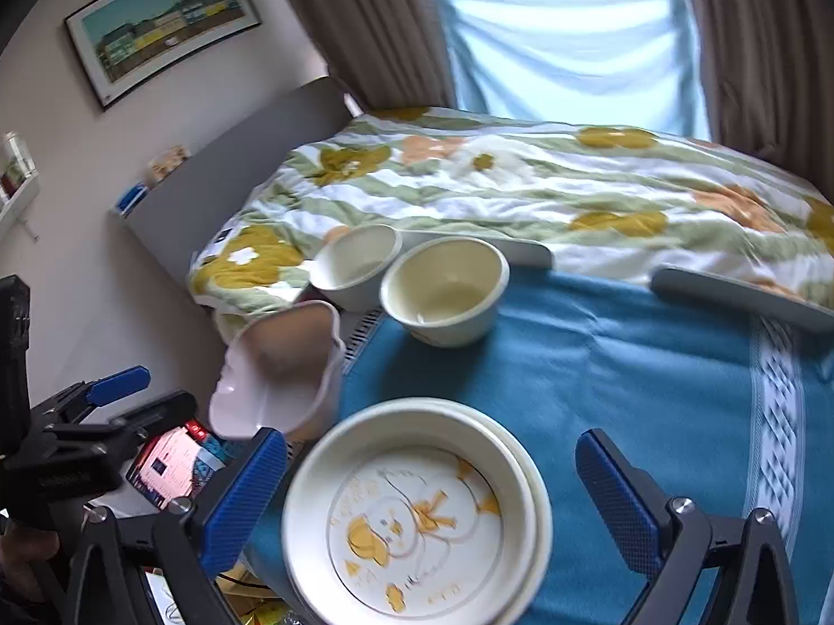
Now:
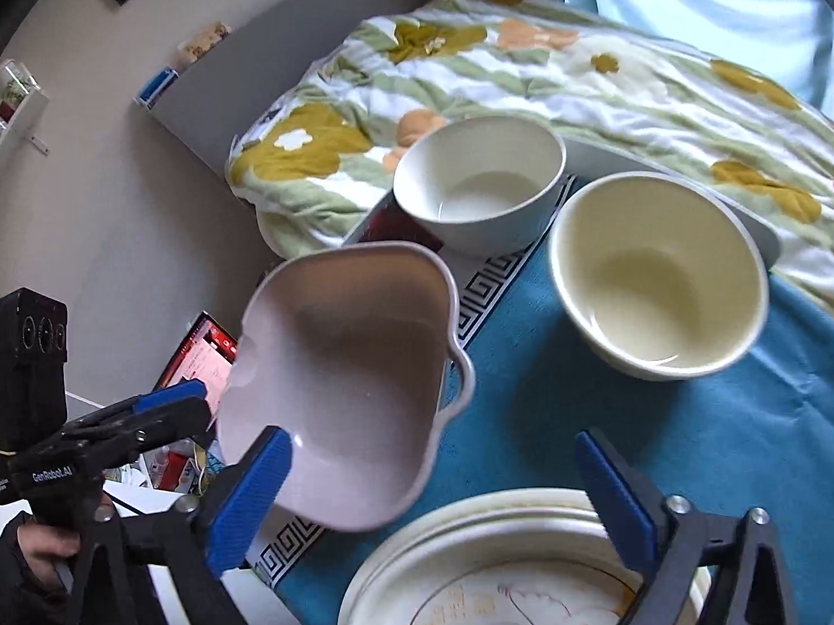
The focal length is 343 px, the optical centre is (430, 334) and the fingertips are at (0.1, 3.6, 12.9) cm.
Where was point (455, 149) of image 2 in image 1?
[346, 249]
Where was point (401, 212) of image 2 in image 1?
[315, 290]
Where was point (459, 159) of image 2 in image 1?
[349, 255]
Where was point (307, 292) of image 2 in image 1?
[263, 340]
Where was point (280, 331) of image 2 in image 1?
[248, 367]
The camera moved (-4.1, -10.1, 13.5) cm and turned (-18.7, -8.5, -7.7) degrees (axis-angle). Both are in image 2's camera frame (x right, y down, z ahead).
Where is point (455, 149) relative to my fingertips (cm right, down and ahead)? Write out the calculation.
Same point in image 1: (346, 249)
Lens distortion: too large to triangulate
Depth by eye ≈ 22.7 cm
Right of the camera ≈ 1.9 cm
Down from the camera ≈ -13.7 cm
Offset = (right, down, depth) − fingertips = (1.9, -13.7, 22.7) − (0.1, 3.6, 12.9) = (1.8, -17.3, 9.8) cm
Is that point where the fingertips would close? no
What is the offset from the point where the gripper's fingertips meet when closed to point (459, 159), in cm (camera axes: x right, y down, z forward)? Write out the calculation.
Same point in image 1: (349, 255)
Lens distortion: too large to triangulate
Depth by eye ≈ 23.3 cm
Right of the camera ≈ 2.2 cm
Down from the camera ≈ -13.2 cm
Offset = (right, down, depth) − fingertips = (2.2, -13.2, 23.3) − (0.1, 3.6, 12.9) = (2.1, -16.8, 10.4) cm
Is that point where the fingertips would close? no
